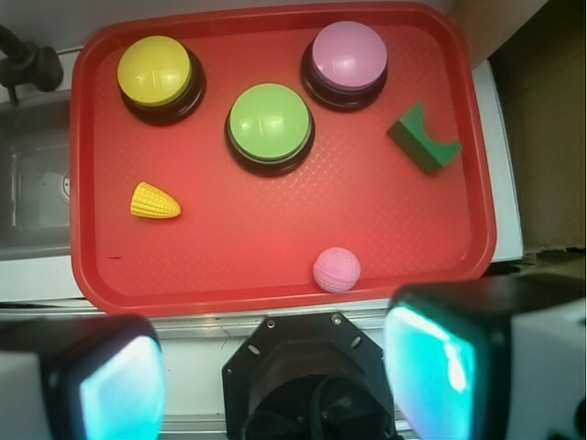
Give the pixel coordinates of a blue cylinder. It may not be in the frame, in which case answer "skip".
skip
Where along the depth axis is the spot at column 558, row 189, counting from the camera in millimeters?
298 mm
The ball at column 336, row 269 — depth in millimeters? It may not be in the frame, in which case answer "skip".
284 mm
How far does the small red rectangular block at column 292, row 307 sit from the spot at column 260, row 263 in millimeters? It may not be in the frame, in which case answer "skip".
skip
